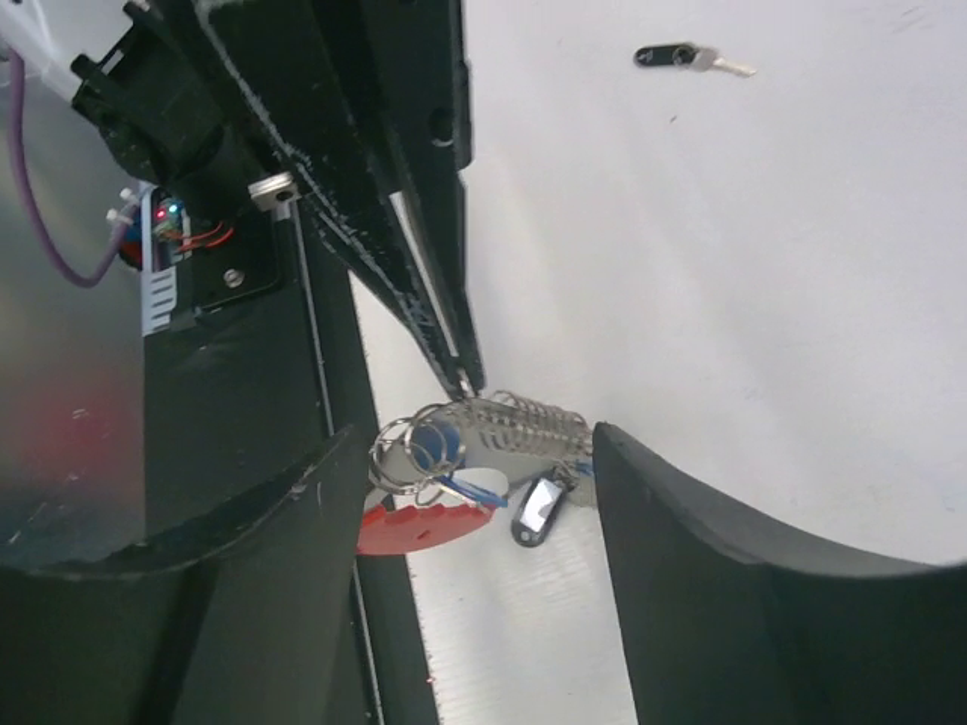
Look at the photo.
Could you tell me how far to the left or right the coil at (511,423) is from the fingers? Right: 0.4 in.
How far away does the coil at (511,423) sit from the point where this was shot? Approx. 8.3 in.
